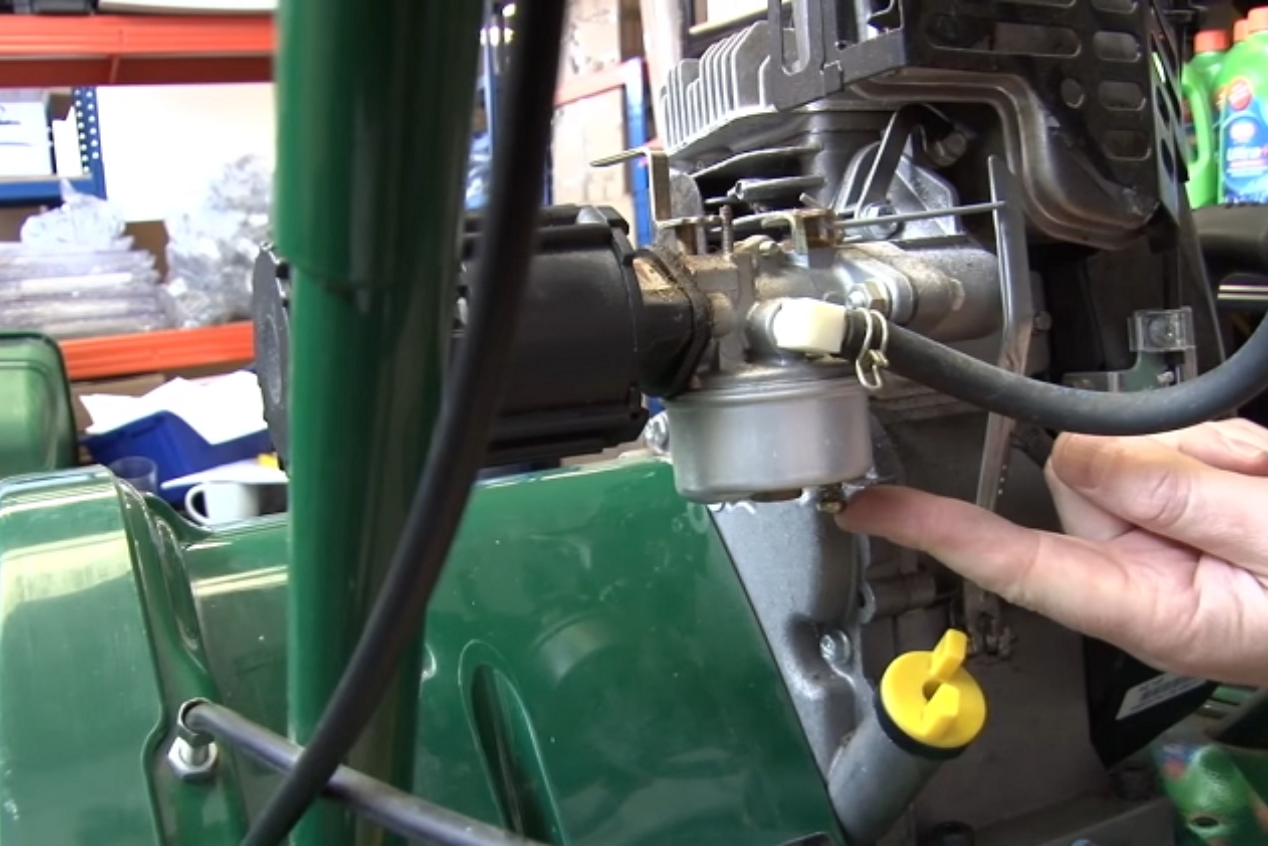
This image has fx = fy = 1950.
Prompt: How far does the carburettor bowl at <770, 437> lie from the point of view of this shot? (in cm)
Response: I'd estimate 47.1 centimetres.

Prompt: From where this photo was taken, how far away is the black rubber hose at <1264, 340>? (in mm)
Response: Its depth is about 432 millimetres.

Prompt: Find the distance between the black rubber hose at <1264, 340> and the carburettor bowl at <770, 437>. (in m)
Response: It comes to 0.117 metres.

